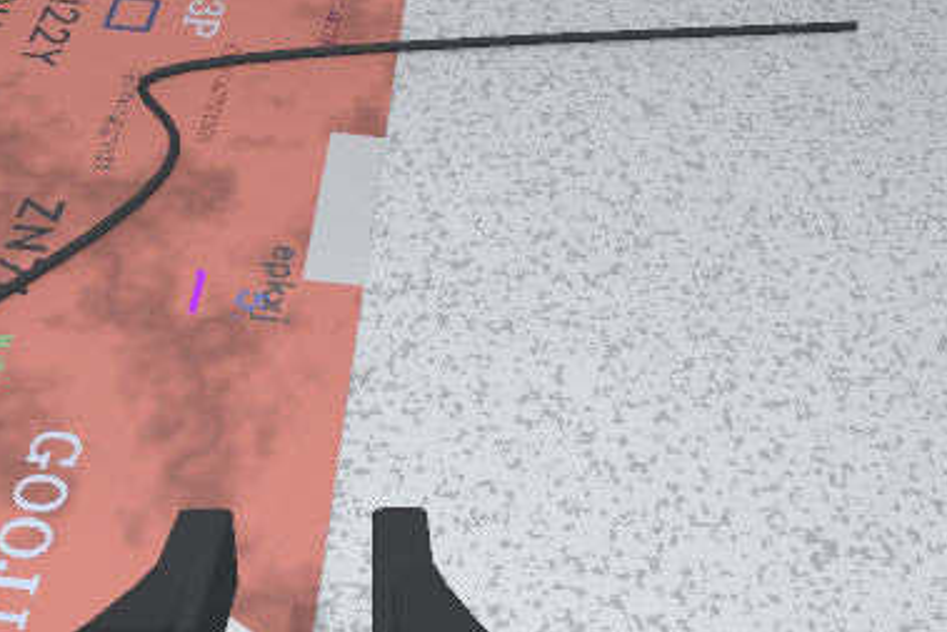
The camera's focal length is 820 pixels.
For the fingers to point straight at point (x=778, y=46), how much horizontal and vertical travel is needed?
19.6 cm to the right / 6.7 cm up
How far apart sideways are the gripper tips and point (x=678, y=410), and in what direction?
11.2 cm to the right
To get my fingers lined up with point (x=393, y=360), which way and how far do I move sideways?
1.6 cm to the right
